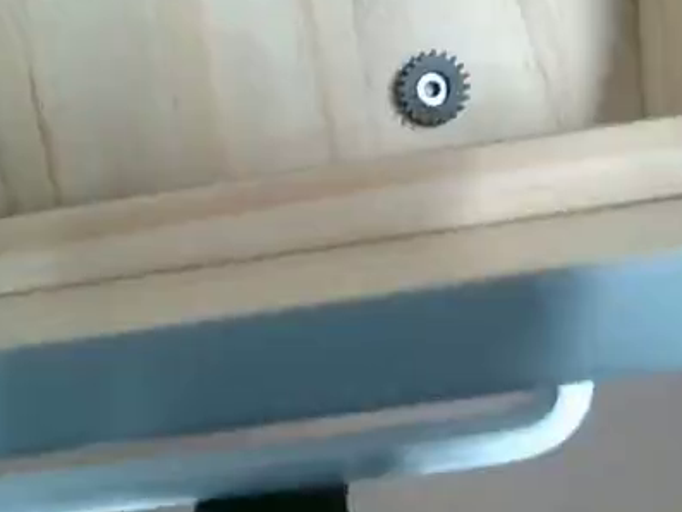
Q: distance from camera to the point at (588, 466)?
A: 0.406 m
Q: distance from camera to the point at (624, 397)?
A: 0.400 m
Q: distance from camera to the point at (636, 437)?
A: 0.403 m
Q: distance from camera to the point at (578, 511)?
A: 0.410 m
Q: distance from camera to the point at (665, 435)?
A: 0.403 m
